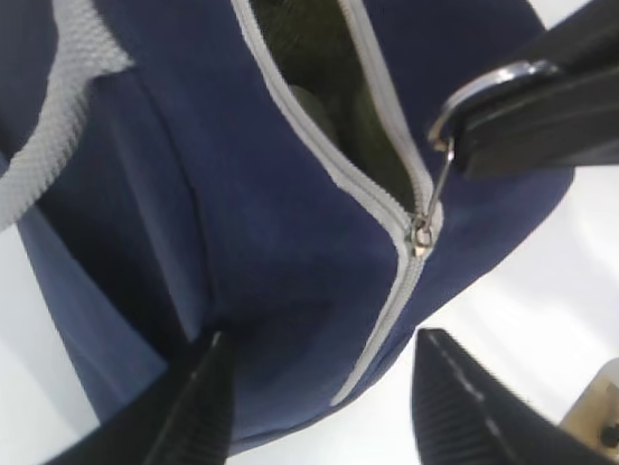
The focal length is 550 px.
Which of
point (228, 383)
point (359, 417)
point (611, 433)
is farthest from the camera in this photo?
point (611, 433)

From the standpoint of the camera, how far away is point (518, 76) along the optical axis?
0.358 feet

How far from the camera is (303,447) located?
0.30m

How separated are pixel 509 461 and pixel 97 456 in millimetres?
53

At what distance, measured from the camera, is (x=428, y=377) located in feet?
0.34

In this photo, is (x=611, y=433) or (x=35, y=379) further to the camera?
(x=611, y=433)

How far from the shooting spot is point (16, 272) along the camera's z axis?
281mm

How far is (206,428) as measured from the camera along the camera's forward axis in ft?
0.32

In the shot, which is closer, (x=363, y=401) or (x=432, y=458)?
(x=432, y=458)

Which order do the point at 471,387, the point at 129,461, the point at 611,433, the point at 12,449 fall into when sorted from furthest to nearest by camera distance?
the point at 611,433, the point at 12,449, the point at 471,387, the point at 129,461

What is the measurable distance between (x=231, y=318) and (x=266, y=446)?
0.665ft

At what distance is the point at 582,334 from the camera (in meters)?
0.41

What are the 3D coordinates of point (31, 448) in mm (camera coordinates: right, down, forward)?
(-127, 99, 257)

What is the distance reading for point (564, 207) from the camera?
0.45m

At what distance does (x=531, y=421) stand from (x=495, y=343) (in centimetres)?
31.1

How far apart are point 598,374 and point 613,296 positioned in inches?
2.65

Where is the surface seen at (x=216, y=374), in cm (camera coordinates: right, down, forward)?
(-1.7, 2.6, 10.3)

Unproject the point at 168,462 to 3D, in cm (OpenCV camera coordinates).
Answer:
(-1.9, 3.1, 7.5)

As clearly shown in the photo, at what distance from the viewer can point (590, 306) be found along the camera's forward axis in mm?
421

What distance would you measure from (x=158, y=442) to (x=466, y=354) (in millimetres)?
58

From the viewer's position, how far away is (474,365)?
0.326 feet

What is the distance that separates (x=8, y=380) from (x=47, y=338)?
0.080 feet

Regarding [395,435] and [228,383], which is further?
[395,435]
